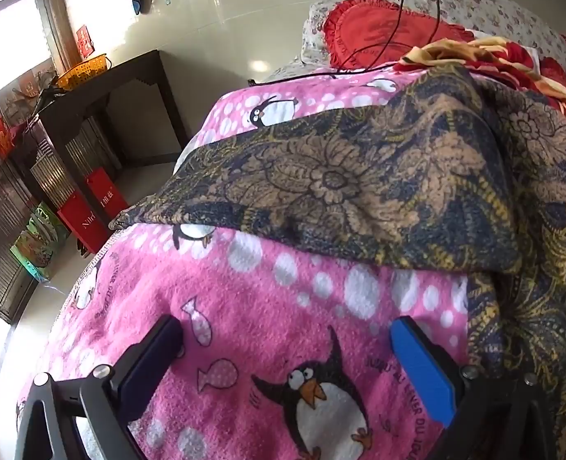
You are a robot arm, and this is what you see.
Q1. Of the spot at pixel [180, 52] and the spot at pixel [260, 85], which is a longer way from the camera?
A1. The spot at pixel [180, 52].

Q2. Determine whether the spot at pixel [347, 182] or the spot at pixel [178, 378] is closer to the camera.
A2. The spot at pixel [178, 378].

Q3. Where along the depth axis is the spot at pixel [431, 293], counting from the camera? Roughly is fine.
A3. Approx. 10 centimeters.

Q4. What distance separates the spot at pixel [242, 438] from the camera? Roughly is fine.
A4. Approx. 7 centimeters.

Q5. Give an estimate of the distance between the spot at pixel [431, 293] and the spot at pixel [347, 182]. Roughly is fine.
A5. Approx. 7 centimeters.

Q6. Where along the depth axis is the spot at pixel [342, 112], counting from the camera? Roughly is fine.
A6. Approx. 19 centimeters.

